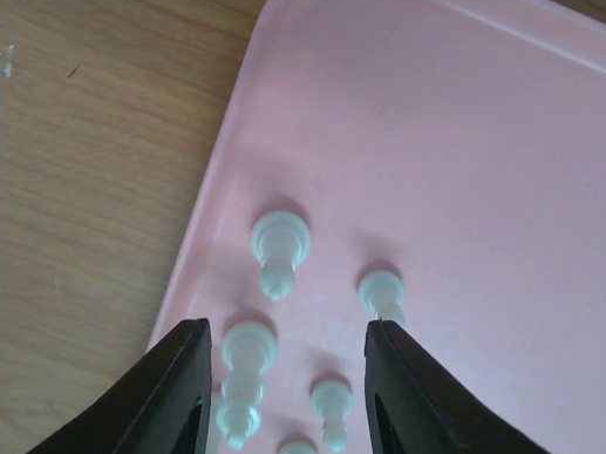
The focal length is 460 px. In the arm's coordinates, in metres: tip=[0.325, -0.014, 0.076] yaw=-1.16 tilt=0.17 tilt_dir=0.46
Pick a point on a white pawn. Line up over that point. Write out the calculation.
White pawn: pixel (281, 236)
Going straight down, the gripper lands at: (291, 248)
Gap right in the image ≈ -0.003 m
Gap up in the image ≈ 0.003 m
Image right, in the arm's axes = (cos(yaw), sin(yaw)) = (cos(-1.16), sin(-1.16)) = (0.399, -0.917)
Image up, in the arm's axes = (-sin(yaw), cos(yaw)) = (0.917, 0.399)
Move = gap right × image right + gap up × image up = -0.003 × (0.399, -0.917) + 0.003 × (0.917, 0.399) = (0.002, 0.004) m
Goal = tip + move = (0.325, -0.014) + (0.002, 0.004) = (0.327, -0.010) m
Distance to move = √(0.002² + 0.004²) = 0.004 m
Lined up already (within 0.02 m)? 0.004 < 0.02, so yes
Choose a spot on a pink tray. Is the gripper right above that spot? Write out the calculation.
Pink tray: pixel (461, 133)
Going straight down, the gripper lands at: (291, 248)
Gap right in the image ≈ 0.053 m
Gap up in the image ≈ 0.036 m
Image right, in the arm's axes = (cos(yaw), sin(yaw)) = (cos(-1.16), sin(-1.16)) = (0.399, -0.917)
Image up, in the arm's axes = (-sin(yaw), cos(yaw)) = (0.917, 0.399)
Move = gap right × image right + gap up × image up = 0.053 × (0.399, -0.917) + 0.036 × (0.917, 0.399) = (0.054, -0.034) m
Goal = tip + move = (0.325, -0.014) + (0.054, -0.034) = (0.379, -0.048) m
Distance to move = √(0.054² + (-0.034)²) = 0.064 m
Lined up (within 0.02 m)? 0.064 ≥ 0.02, so no
